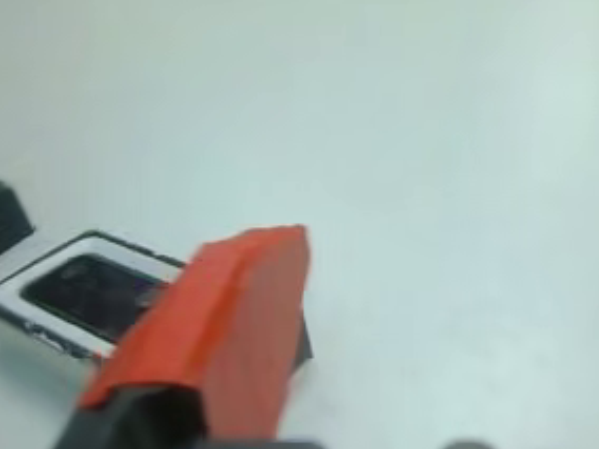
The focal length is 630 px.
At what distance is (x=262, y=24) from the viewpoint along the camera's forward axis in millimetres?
574

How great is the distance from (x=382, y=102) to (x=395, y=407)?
0.258 meters

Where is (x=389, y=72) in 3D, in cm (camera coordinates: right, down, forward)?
(6.3, -10.6, 45.1)

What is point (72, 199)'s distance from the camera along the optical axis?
354 mm

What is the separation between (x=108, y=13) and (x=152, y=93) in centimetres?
21.0

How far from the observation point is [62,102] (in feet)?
1.558

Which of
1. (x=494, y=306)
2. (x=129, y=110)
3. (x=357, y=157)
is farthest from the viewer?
(x=129, y=110)

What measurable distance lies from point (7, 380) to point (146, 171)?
15.6cm

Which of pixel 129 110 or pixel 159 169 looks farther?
pixel 129 110

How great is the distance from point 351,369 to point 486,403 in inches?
1.91

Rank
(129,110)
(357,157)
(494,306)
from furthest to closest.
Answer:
1. (129,110)
2. (357,157)
3. (494,306)

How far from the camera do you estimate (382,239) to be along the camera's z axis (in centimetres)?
28.2

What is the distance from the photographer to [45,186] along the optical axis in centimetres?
37.0

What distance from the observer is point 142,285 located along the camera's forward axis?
0.240m

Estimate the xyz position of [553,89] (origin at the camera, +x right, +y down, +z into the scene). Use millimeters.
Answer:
(162, -89, 394)

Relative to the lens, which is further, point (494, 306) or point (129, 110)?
point (129, 110)

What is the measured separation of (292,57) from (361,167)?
18.5 cm

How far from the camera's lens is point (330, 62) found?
0.481m

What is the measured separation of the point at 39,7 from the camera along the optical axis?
68.6 centimetres

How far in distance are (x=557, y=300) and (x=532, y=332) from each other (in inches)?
0.84

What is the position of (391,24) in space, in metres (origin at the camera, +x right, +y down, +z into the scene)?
(0.076, -0.164, 0.537)

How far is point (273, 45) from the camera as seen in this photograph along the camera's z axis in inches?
20.78

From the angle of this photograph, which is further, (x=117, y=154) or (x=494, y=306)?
(x=117, y=154)
